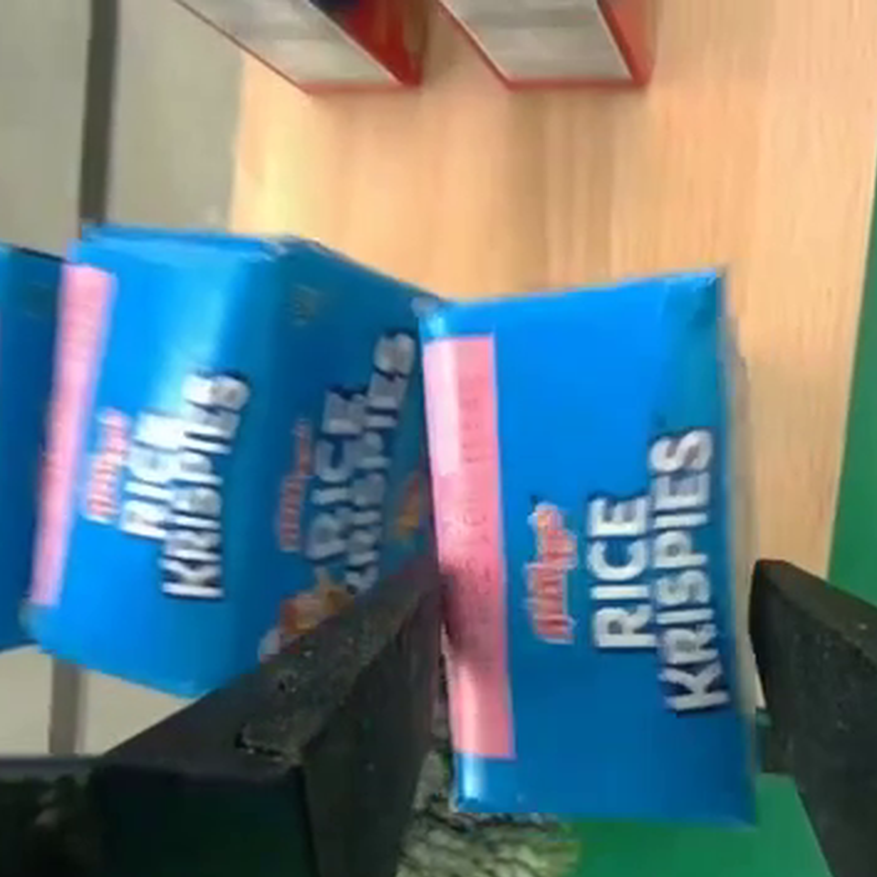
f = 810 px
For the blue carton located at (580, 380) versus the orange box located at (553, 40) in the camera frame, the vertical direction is down.
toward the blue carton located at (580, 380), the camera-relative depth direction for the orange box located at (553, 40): closer
